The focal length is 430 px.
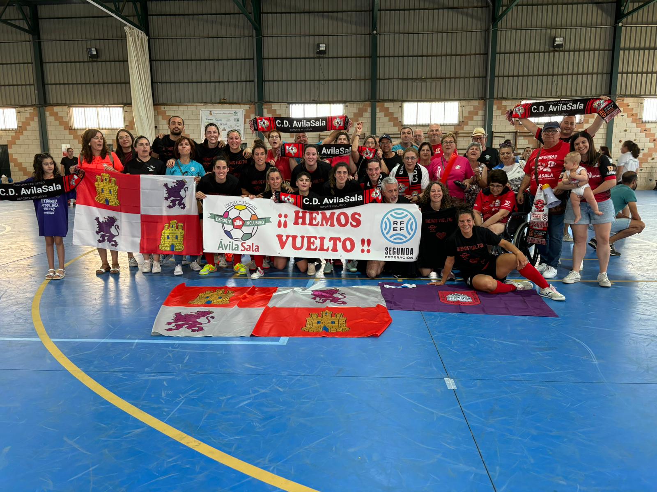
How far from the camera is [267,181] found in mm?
6438

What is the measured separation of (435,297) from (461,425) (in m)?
2.64

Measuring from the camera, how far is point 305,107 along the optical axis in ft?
64.0

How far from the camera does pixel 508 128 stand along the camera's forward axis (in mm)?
19156

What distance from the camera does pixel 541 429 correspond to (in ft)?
9.23

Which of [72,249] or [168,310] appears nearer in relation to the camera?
[168,310]

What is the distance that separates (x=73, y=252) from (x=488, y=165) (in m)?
7.83

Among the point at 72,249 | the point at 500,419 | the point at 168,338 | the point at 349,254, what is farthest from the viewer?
the point at 72,249

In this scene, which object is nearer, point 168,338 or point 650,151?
point 168,338

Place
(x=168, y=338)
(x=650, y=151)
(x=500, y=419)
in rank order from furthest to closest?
(x=650, y=151)
(x=168, y=338)
(x=500, y=419)

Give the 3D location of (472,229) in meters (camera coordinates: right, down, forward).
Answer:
(1.80, -0.21, 5.35)

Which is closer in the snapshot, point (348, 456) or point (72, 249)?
point (348, 456)

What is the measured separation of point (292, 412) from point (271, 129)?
18.3 feet

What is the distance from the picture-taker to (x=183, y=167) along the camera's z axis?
6.61m

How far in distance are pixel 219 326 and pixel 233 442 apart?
1936mm

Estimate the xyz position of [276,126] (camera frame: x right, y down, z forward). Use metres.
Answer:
(-0.93, -2.12, 7.57)

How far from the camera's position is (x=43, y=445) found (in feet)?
8.89

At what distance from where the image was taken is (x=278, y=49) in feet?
62.1

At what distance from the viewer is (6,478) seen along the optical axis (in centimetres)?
244

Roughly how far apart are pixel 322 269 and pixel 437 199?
2086mm

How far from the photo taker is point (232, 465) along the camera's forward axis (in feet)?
8.27

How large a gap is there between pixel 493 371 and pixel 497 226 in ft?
9.75

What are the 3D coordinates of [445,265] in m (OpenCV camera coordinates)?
(1.54, 0.26, 5.61)
